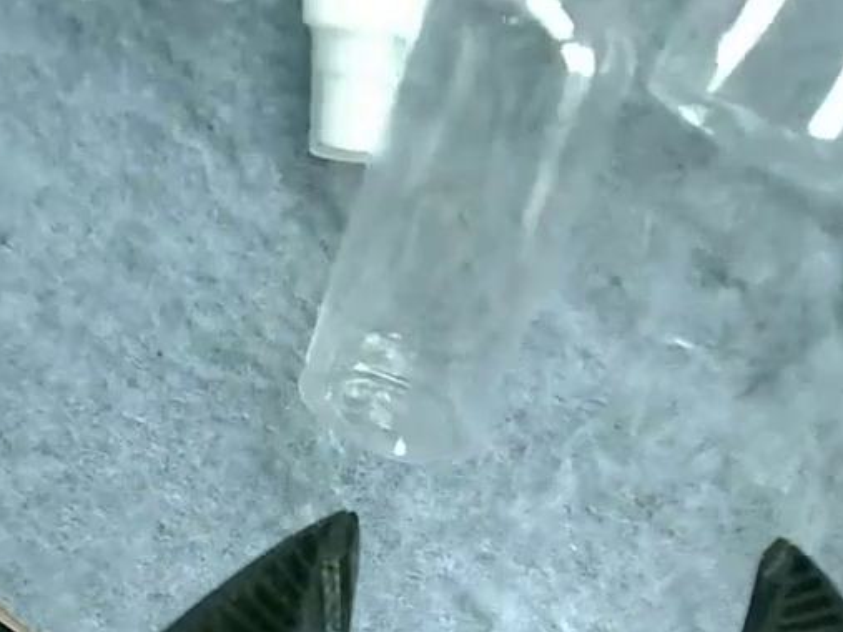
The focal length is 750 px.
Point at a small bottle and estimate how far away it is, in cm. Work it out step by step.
Pixel: (474, 192)
Edge pixels: (363, 185), (567, 256)
Apparent span = √((567 − 363)² + (256 − 185)²) = 216 px
Physical span ≈ 5.0 cm
Depth = focal length × physical span ÷ apparent span = 750 × 5.0 ÷ 216 = 17.4 cm
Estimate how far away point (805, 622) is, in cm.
9.5
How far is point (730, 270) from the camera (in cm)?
17.5
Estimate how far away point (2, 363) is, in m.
0.185
